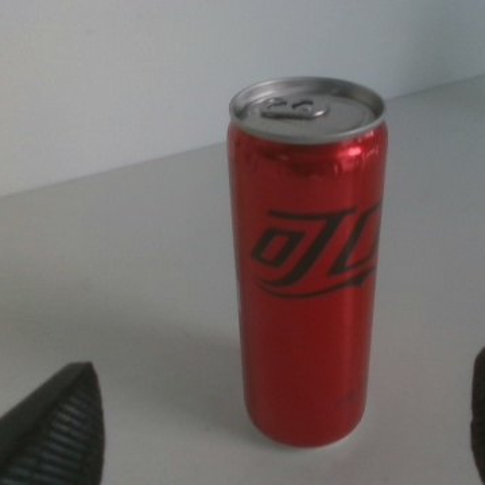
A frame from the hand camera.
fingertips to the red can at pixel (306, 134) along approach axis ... 8.1 cm.
